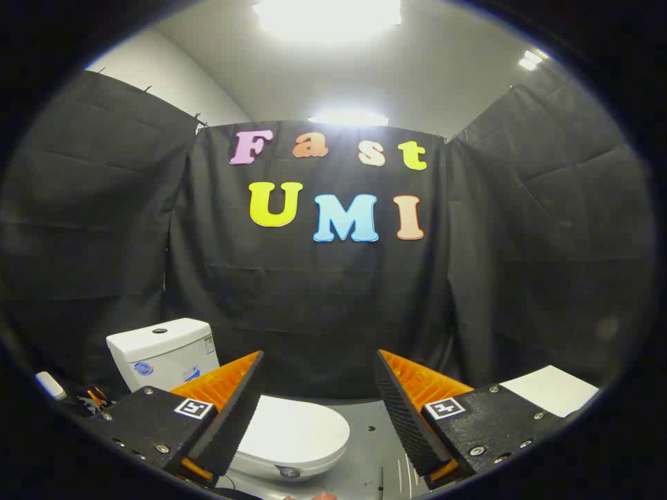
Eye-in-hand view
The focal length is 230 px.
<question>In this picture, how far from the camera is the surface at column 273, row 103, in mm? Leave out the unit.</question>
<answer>2412</answer>
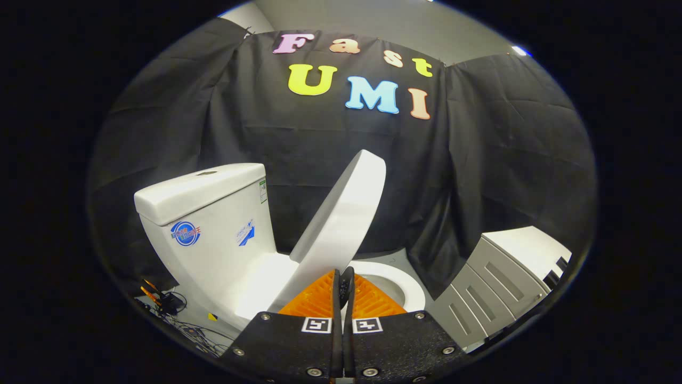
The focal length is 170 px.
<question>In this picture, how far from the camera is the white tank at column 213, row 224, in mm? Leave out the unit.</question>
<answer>203</answer>
